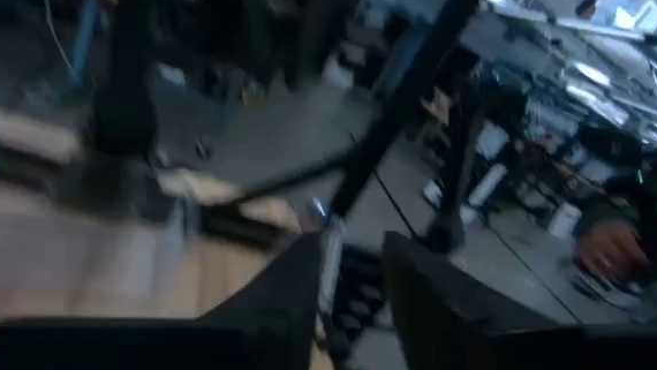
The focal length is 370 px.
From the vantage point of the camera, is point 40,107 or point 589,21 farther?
point 589,21

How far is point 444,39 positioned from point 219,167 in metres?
2.28

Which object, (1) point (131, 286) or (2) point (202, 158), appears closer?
(1) point (131, 286)

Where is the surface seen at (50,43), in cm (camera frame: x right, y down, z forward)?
(-220.9, -112.5, 290.5)

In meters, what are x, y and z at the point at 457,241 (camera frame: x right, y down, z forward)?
(0.250, 0.110, 0.727)

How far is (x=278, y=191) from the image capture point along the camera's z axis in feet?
1.99

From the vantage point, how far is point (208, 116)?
3243mm

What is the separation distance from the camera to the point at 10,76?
2.35 m

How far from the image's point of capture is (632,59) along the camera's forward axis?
12.862 ft

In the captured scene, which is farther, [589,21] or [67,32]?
[589,21]

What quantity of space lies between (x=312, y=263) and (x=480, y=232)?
436.8 cm

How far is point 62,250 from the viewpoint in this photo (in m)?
0.46

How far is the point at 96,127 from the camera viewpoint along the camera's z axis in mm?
486

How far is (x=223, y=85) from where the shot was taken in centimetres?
340.5

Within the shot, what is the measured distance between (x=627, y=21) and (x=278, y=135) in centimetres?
384.3

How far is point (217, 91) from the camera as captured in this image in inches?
134.42

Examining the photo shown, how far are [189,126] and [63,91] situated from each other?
841 mm

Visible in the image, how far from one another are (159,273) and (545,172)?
4785 millimetres

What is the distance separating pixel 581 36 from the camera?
421.9 centimetres

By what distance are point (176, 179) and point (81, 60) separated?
2369 millimetres

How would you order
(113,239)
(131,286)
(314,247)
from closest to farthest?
(314,247) → (131,286) → (113,239)

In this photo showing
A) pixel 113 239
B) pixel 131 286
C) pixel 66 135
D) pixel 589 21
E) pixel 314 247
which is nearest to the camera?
pixel 314 247

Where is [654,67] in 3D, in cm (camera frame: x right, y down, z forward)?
(330.5, -119.4, 379.5)
